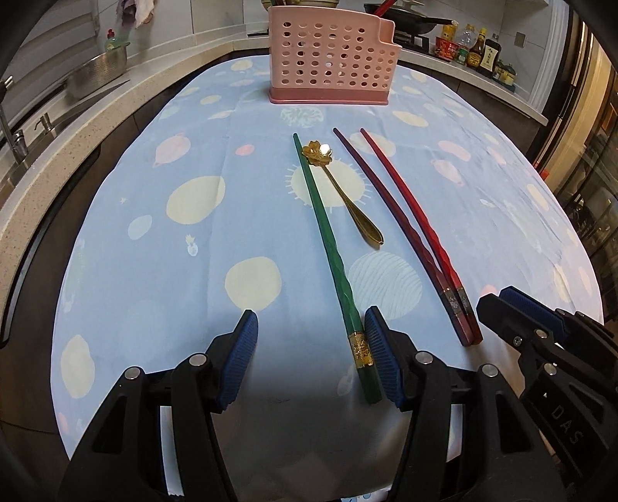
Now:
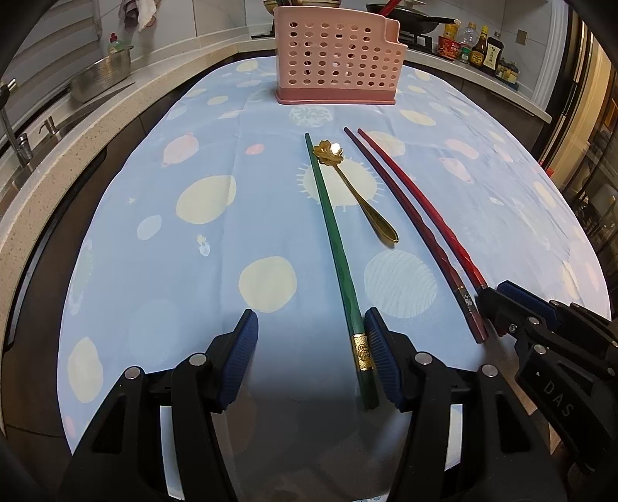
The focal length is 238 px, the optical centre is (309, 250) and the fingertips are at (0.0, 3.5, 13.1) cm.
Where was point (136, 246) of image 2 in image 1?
[126, 246]
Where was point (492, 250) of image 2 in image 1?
[481, 253]
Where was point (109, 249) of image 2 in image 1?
[101, 248]
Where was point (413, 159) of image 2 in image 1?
[404, 160]
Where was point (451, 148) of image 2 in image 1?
[444, 149]
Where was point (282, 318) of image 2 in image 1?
[266, 318]
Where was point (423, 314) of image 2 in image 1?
[407, 316]
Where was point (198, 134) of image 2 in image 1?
[190, 134]
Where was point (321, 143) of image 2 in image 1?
[311, 143]
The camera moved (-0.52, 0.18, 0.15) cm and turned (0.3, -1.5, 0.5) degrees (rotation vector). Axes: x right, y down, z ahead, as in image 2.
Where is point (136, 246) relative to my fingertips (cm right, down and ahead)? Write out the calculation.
Same point in image 1: (126, 246)
Lens distortion: too large to triangulate
Depth by eye ~ 14.7 cm
Right of the camera ~ -13.3 cm
Down from the camera ~ -0.3 cm
From the fingertips = (right, down, depth) - fingertips = (-13.3, -0.3, 14.7) - (0.0, 3.5, 13.1) = (-13.3, -3.8, 1.6) cm
If I closed now, would that point be between the fingertips? no
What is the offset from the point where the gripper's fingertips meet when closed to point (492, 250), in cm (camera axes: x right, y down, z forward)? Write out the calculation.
Same point in image 1: (481, 253)
Lens distortion: too large to triangulate
Depth by eye ~ 15.4 cm
Right of the camera ~ 15.1 cm
Down from the camera ~ 0.0 cm
From the fingertips = (right, down, depth) - fingertips = (15.1, 0.0, 15.4) - (0.0, 3.5, 13.1) = (15.1, -3.5, 2.3) cm
If I closed now, would that point be between the fingertips? no
